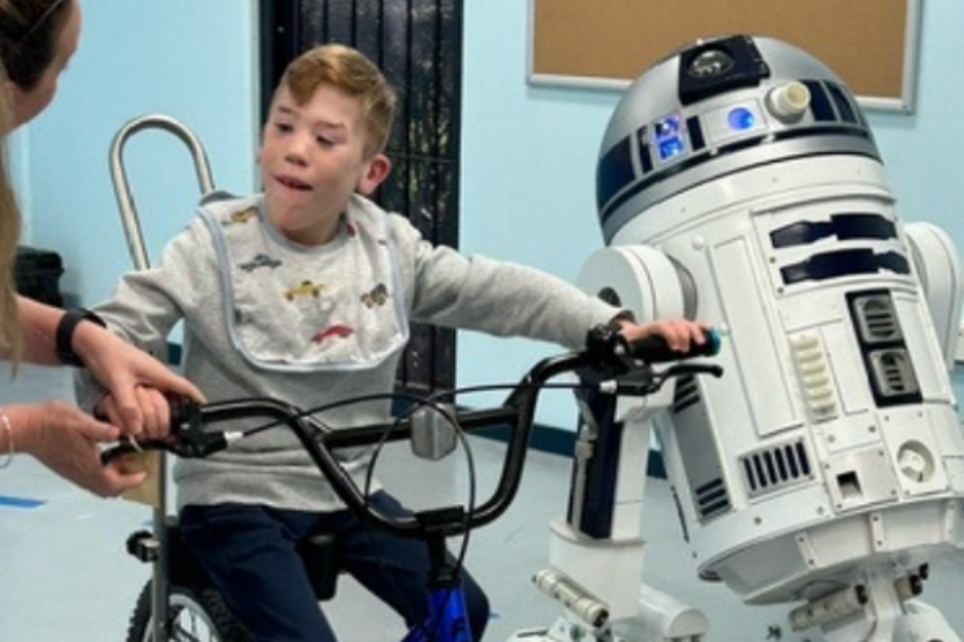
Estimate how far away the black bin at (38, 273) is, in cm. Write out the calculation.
Edge pixels: (41, 248), (41, 303)
True size: about 22.0 cm
Size in the image = 303 - 248 = 55 px
Focal length: about 1840 px
Depth = focal length * true size / size in the image = 1840 * 22.0 / 55 = 736.0 cm
